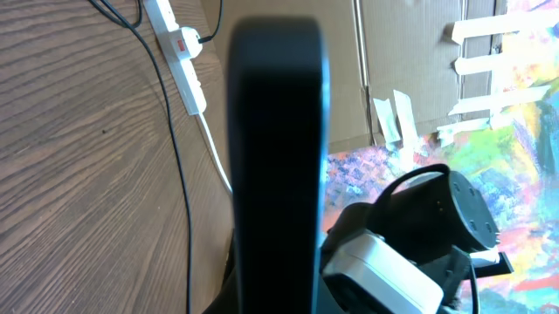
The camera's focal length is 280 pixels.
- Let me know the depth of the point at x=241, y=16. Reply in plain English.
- Approximately 83.6 centimetres.
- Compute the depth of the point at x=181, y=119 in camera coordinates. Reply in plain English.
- The camera is 50.6 centimetres from the point at x=181, y=119.
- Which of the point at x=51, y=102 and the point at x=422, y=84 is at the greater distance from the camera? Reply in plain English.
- The point at x=422, y=84, it's more distant.
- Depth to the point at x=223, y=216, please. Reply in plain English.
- It's about 60.8 centimetres away.
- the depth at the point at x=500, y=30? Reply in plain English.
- I'd estimate 86.6 centimetres.
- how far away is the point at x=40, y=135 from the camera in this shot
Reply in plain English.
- That's 22.8 centimetres.
